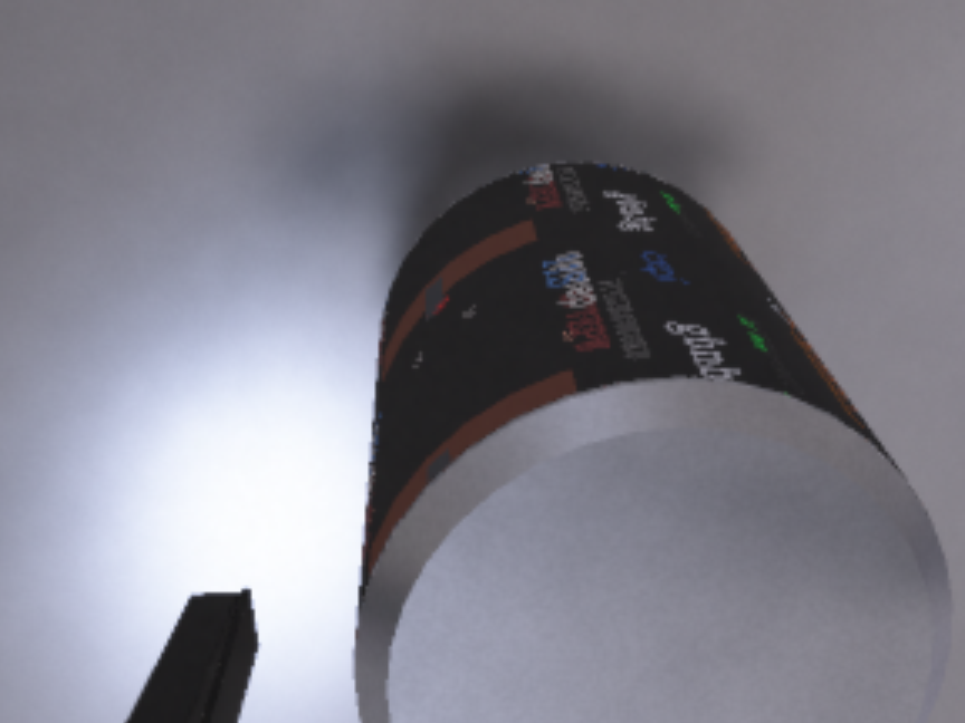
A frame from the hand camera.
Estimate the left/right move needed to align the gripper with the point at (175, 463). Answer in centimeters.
Just about 9.1 centimeters to the left.
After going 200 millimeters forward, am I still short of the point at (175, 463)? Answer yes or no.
No.
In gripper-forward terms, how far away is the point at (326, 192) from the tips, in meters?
Approx. 0.105 meters.
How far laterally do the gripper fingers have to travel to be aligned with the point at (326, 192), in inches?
2.3 inches to the left or so.
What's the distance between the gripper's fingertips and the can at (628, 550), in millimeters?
About 13 millimeters.
